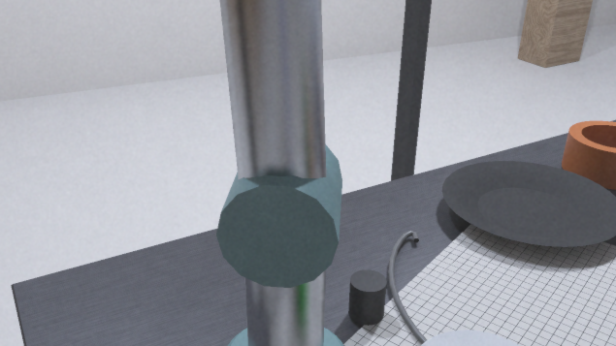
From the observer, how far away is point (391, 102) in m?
2.86

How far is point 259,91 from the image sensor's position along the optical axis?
1.058ft

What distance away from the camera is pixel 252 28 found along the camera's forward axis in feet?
1.01

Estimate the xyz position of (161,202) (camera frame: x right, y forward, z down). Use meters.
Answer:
(-0.483, 2.003, 0.096)

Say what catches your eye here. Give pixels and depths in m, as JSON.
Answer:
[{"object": "plate", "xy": [534, 204], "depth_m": 0.706}, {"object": "cylinder", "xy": [367, 297], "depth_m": 0.509}]

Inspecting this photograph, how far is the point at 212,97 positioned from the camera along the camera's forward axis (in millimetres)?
2900

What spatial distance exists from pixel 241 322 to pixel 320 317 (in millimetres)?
141

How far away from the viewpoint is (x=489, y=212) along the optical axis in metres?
0.69

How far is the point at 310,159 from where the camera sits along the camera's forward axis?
1.139 feet

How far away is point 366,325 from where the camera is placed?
1.715ft

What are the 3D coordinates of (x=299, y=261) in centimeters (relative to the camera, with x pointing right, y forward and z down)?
(-0.5, 35.5, 5.1)

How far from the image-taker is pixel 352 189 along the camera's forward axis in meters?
2.10

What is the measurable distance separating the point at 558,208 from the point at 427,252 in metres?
0.18
